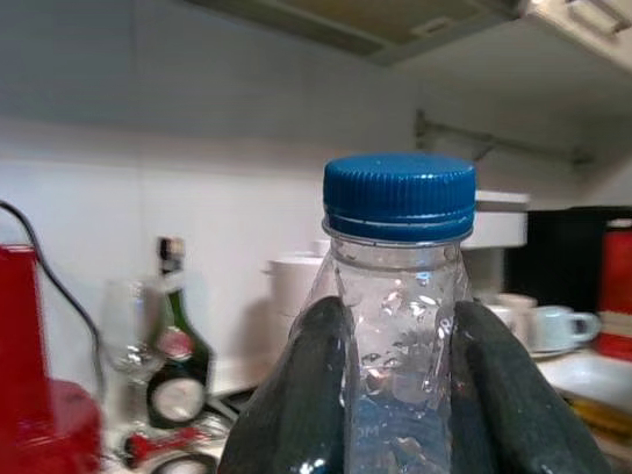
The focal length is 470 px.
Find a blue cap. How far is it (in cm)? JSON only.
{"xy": [397, 195], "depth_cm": 8.2}
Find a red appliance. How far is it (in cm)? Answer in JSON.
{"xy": [26, 431], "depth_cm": 40.7}
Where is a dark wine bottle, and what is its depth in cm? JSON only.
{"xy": [174, 350], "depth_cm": 55.7}
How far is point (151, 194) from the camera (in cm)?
63.8
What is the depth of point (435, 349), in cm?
9.5
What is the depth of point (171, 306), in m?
0.573
